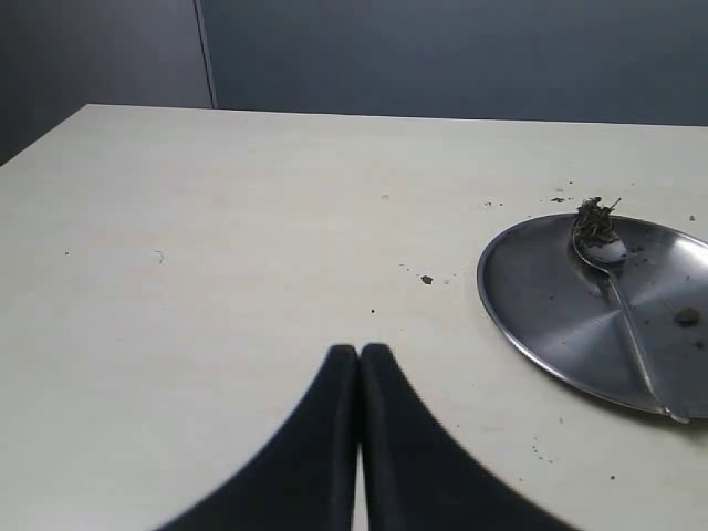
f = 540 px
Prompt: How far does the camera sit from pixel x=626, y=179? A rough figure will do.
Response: ~54 centimeters.

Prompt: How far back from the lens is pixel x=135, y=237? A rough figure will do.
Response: ~46 centimeters.

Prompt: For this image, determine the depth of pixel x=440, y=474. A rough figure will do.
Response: ~7 centimeters.

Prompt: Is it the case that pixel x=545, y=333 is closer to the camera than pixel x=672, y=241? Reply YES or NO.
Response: YES.

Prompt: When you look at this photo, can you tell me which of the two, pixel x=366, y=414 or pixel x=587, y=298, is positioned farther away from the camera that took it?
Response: Pixel x=587, y=298.

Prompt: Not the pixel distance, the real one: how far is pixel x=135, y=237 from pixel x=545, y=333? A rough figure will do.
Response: ~33 centimeters.

